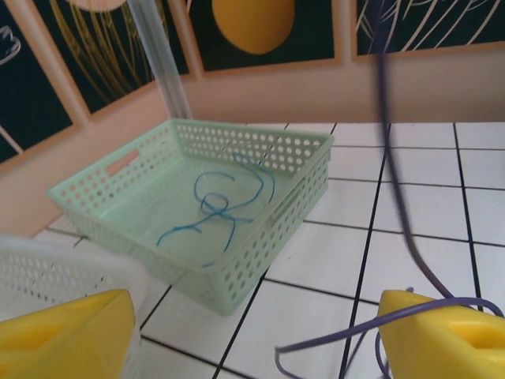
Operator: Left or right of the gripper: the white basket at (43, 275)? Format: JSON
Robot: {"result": "left"}
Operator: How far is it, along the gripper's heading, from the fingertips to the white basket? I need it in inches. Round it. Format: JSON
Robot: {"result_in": 7}
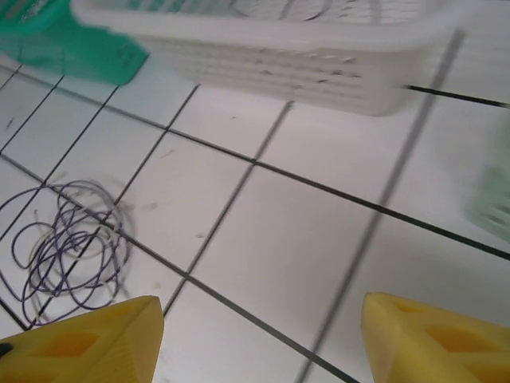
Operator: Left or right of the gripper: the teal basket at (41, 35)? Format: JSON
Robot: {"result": "left"}
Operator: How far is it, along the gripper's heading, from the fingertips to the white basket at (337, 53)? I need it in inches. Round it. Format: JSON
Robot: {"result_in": 4}
